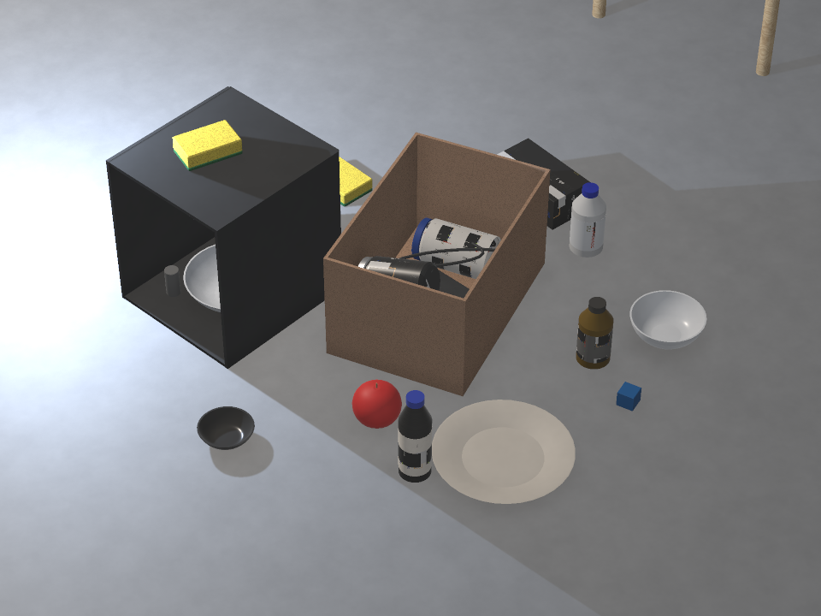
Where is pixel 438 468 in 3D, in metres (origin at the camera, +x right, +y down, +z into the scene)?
(0.046, 0.263, 3.503)

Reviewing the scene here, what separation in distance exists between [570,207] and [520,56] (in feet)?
1.74

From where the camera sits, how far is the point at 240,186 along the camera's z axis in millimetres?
3575

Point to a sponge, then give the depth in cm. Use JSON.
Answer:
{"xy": [207, 145], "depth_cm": 360.8}

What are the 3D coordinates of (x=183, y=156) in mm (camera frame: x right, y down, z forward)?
(-384, -257, 3604)

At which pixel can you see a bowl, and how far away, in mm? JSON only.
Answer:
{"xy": [668, 319], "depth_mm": 3790}

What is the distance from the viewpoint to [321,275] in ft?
12.42

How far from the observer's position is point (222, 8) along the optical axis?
4513 mm

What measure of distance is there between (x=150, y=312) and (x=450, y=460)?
0.64 m

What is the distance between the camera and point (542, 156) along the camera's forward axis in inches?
158.81

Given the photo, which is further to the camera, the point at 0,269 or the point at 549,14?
the point at 549,14

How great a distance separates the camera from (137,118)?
4229 mm

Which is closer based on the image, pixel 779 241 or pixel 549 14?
pixel 779 241

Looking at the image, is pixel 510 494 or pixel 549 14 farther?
pixel 549 14

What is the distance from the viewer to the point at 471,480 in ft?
11.48

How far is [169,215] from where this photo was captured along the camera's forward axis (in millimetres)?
3820

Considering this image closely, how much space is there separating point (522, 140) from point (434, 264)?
0.58 metres

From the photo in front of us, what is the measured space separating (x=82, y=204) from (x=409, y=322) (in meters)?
0.79

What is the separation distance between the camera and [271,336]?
375.8cm
